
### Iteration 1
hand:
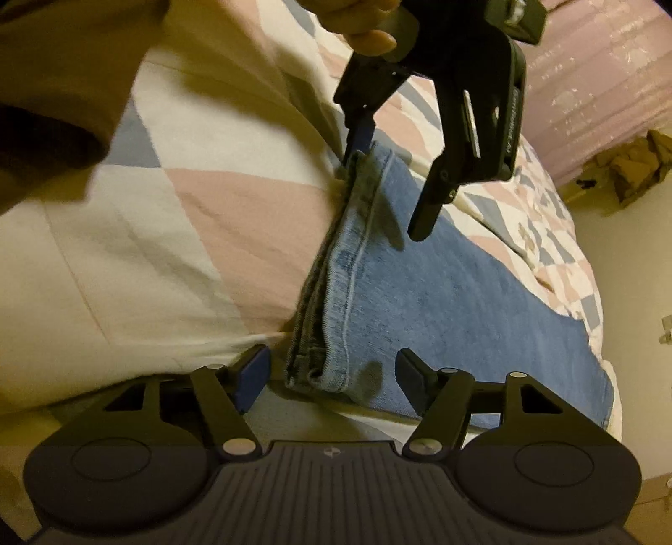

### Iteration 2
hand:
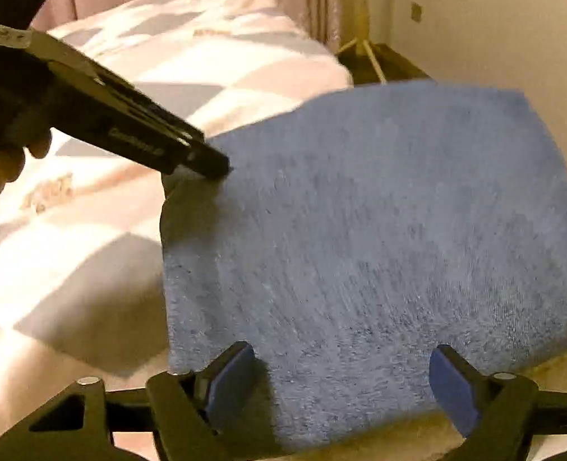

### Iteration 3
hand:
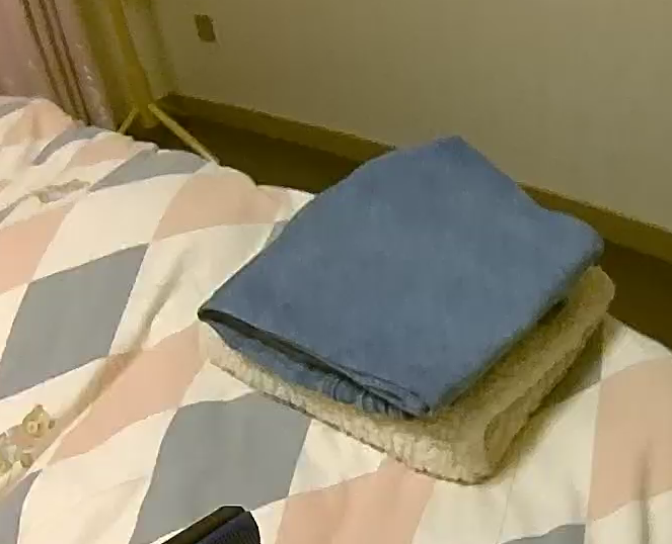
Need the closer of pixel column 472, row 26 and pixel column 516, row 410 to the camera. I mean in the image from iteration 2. Pixel column 516, row 410
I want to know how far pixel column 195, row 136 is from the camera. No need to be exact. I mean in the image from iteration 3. 2.41m
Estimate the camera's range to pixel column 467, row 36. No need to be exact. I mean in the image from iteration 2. 1.42m
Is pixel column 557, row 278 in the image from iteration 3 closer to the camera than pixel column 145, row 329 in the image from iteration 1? Nope
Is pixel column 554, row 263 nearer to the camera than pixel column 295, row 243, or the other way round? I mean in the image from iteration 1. Pixel column 295, row 243
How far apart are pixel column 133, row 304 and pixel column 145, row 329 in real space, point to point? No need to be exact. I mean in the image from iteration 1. 0.01m
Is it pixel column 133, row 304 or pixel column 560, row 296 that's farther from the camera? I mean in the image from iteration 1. Pixel column 560, row 296
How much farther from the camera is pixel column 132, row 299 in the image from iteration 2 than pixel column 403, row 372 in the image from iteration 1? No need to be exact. 0.14m
